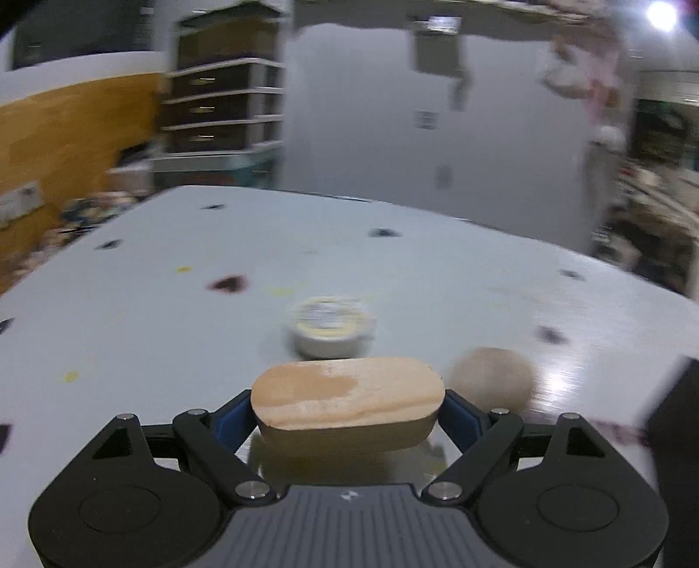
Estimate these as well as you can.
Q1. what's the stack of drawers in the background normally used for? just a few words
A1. storing small things

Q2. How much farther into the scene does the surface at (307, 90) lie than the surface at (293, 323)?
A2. About 63 centimetres

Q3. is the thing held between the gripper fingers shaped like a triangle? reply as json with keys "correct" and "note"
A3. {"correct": false, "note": "it isn't a triangle, it's a long shape with rounded ends"}

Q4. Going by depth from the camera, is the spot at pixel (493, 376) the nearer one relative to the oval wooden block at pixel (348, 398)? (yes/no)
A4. No

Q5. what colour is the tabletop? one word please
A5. white

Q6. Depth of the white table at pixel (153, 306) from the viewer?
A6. About 25 centimetres

